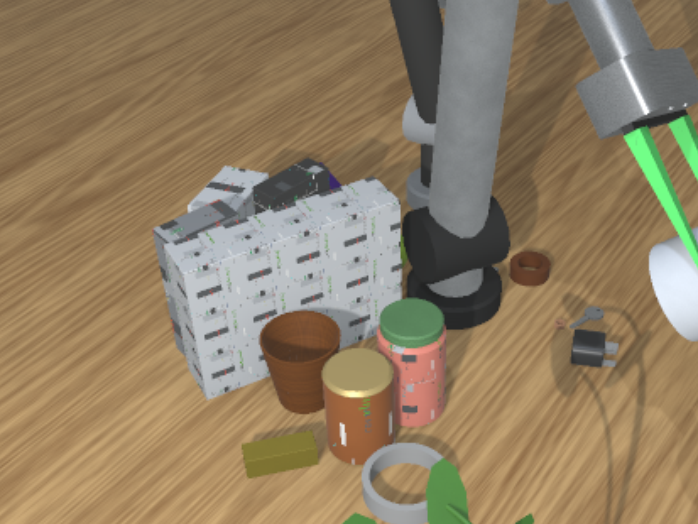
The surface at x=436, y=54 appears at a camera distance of 1.24 m.
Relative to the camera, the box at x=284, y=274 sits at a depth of 1.09 m.
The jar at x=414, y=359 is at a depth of 1.02 m.
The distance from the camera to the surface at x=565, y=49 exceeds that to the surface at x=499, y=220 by 0.66 m.
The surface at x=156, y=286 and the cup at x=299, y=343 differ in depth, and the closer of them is the cup at x=299, y=343.
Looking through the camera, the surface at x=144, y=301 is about 1.29 m away.
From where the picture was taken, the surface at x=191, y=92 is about 1.77 m away.
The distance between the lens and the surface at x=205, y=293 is 1.05 m.
